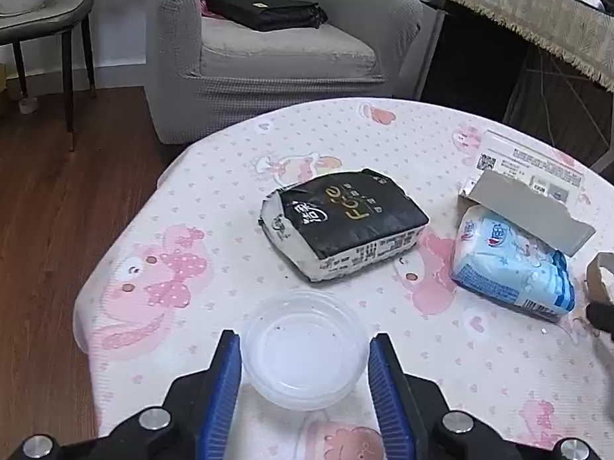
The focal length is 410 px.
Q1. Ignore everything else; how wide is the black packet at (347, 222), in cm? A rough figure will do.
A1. 8 centimeters

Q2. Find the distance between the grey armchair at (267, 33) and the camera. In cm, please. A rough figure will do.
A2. 99 centimeters

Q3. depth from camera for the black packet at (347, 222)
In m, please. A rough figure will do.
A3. 0.19 meters

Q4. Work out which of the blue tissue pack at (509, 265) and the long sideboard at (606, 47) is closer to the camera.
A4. the blue tissue pack

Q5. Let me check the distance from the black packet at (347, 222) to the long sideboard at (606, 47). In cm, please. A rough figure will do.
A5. 99 centimeters

